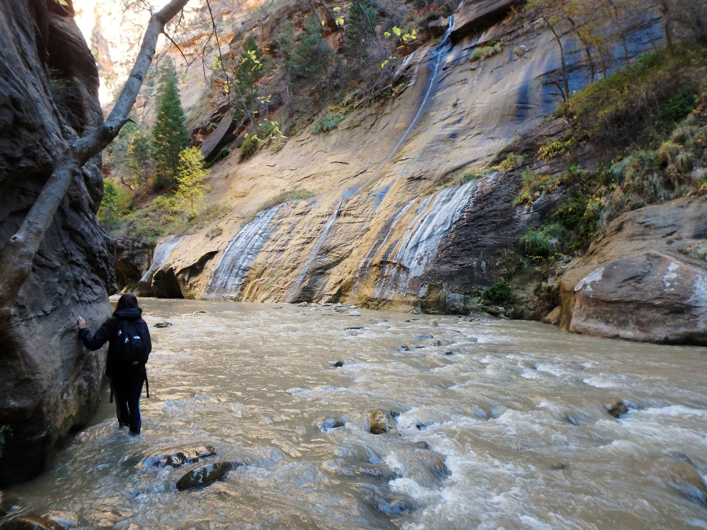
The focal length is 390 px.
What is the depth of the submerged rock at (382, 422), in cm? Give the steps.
Edge pixels: (369, 431), (399, 431)
True span ≈ 24.7 cm
Span in pixels = 399 - 369 = 30 px
Depth = focal length * true span / span in pixels = 390 * 24.7 / 30 = 321.1 cm
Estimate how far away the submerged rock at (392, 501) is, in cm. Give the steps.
Edge pixels: (362, 497), (417, 506)
True span ≈ 33.0 cm
Span in pixels = sqrt((417 - 362)^2 + (506 - 497)^2) = 56 px
Depth = focal length * true span / span in pixels = 390 * 33.0 / 56 = 229.8 cm
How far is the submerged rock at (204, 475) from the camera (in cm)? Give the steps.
Edge pixels: (175, 485), (232, 466)
True span ≈ 37.9 cm
Span in pixels = sqrt((232 - 175)^2 + (485 - 466)^2) = 60 px
Depth = focal length * true span / span in pixels = 390 * 37.9 / 60 = 246.3 cm
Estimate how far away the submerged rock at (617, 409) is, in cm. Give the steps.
Edge pixels: (608, 413), (624, 402)
True span ≈ 17.9 cm
Span in pixels = sqrt((624 - 608)^2 + (413 - 402)^2) = 19 px
Depth = focal length * true span / span in pixels = 390 * 17.9 / 19 = 367.4 cm
